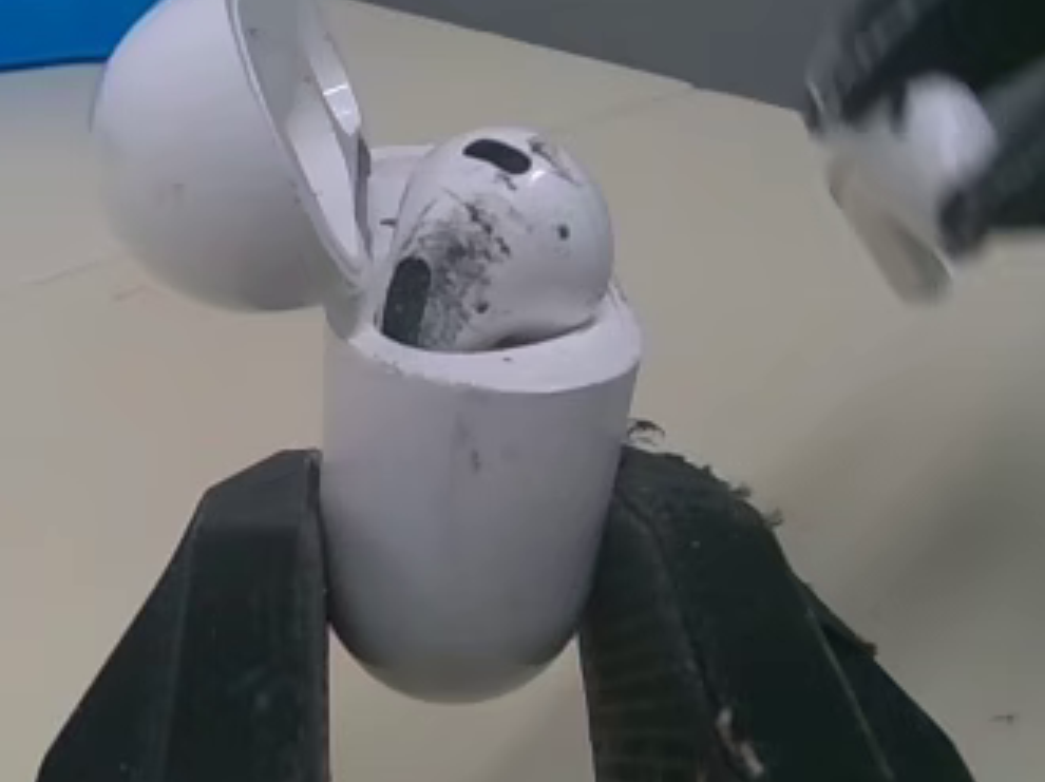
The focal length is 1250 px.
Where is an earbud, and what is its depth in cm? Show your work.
Position in the image: (508, 235)
Opposite edges: (394, 240), (612, 240)
Span in pixels = 612 − 394 = 218 px
Actual span ≈ 1.3 cm
Depth = focal length × actual span / span in pixels = 1250 × 1.3 / 218 = 7.5 cm
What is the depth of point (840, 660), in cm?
6.7
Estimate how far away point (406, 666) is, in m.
0.082
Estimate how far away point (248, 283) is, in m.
0.078
